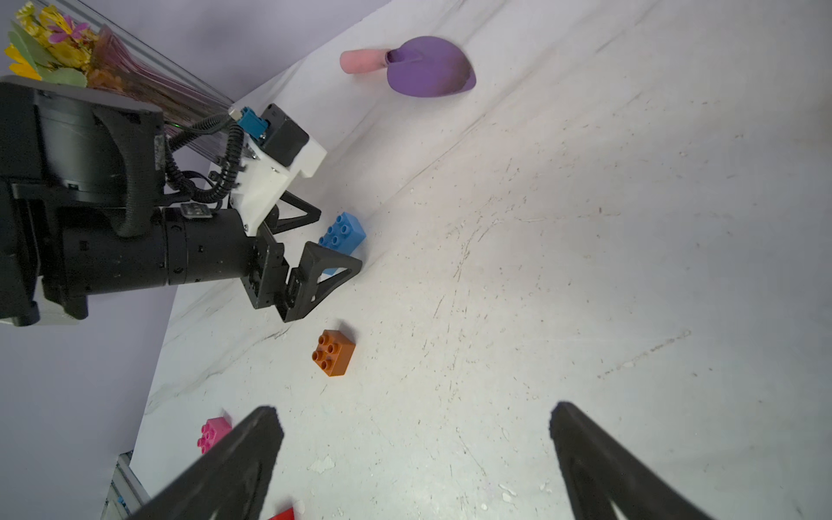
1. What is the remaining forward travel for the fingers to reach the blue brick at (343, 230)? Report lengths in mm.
233
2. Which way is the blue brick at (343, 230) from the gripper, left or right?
left
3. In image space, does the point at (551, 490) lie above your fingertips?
no
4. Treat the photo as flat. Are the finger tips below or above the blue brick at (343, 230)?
below
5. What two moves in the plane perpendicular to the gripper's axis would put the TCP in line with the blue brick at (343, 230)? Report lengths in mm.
left 75 / down 32
